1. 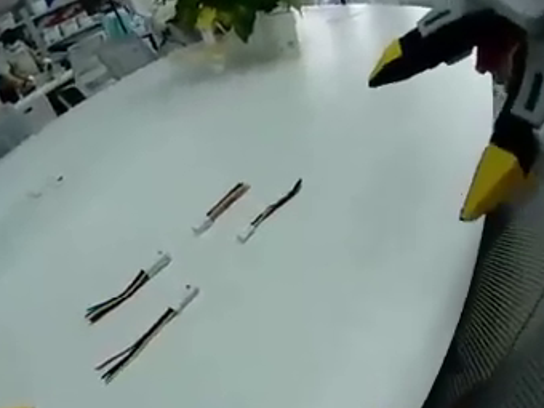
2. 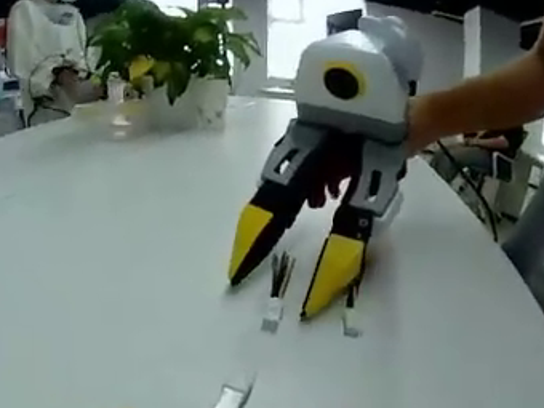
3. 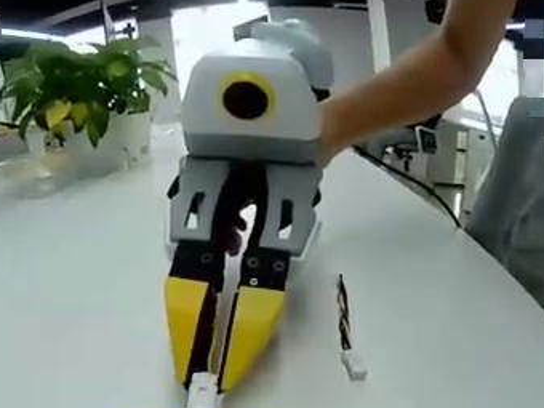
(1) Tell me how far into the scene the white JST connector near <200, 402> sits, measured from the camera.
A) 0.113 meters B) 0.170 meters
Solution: A) 0.113 meters
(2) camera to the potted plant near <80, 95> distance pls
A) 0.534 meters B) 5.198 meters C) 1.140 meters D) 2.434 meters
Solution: A) 0.534 meters
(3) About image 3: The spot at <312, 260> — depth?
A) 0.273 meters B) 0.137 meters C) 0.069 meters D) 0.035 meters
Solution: A) 0.273 meters
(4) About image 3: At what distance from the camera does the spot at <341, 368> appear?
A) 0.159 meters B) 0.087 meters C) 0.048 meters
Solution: A) 0.159 meters
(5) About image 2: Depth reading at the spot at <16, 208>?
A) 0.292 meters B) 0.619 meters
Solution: A) 0.292 meters
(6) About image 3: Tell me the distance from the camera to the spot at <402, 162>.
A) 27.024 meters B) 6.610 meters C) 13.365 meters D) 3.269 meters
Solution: D) 3.269 meters
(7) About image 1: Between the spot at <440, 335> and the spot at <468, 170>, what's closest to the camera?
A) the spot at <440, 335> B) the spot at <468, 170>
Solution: A) the spot at <440, 335>
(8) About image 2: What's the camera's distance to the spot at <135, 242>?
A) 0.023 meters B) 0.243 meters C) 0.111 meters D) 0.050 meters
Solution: B) 0.243 meters
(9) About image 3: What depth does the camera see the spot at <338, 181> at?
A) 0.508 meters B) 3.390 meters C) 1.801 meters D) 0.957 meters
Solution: A) 0.508 meters
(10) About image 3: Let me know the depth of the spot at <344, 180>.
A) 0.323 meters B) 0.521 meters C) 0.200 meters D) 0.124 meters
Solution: B) 0.521 meters
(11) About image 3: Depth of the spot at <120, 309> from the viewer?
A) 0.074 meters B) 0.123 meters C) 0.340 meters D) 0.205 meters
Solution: D) 0.205 meters
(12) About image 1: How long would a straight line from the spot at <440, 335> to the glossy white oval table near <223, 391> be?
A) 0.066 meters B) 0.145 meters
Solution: B) 0.145 meters
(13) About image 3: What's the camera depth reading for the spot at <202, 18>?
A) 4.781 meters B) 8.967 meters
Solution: A) 4.781 meters
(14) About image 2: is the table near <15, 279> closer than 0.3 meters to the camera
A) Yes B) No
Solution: A) Yes
